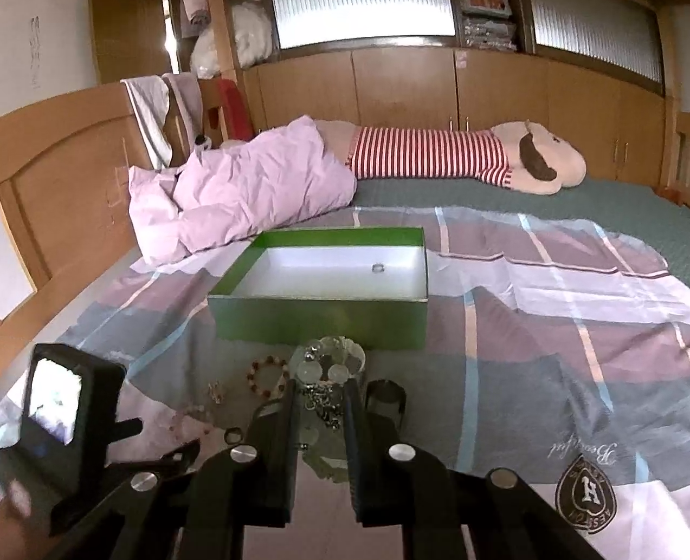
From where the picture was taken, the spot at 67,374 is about 140 mm away.
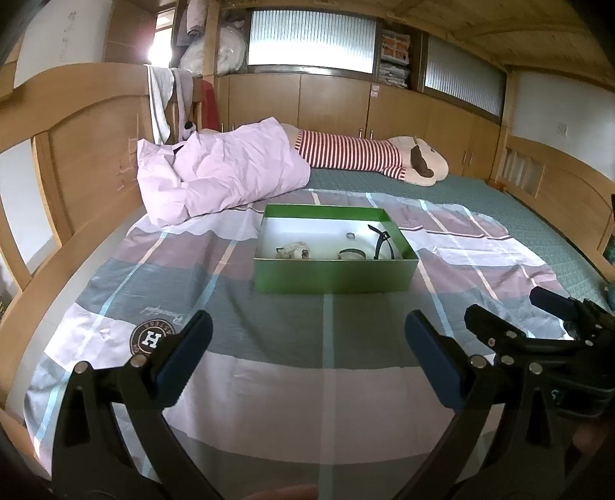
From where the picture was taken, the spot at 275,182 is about 687 mm away.
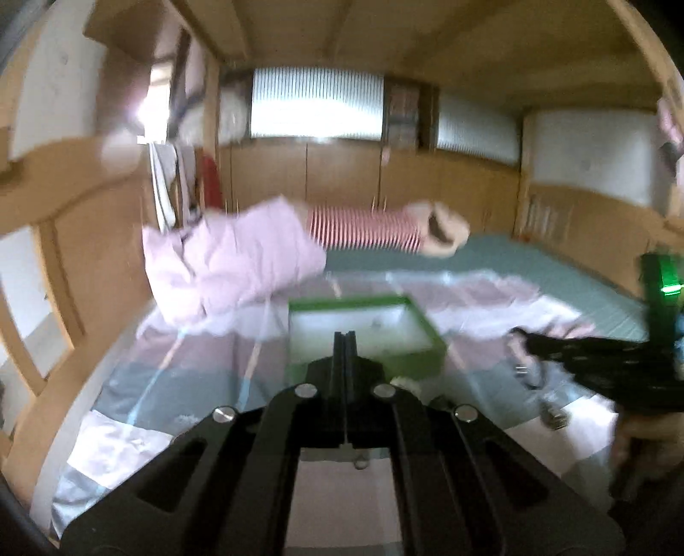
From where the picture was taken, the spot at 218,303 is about 583 mm away.
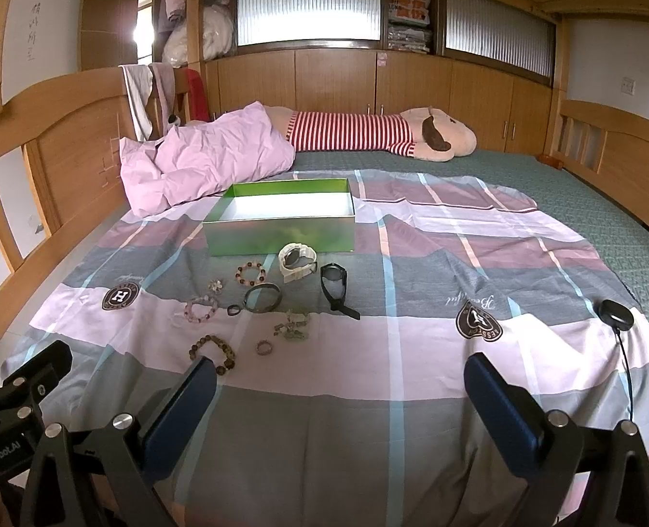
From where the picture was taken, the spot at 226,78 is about 1190 mm away.
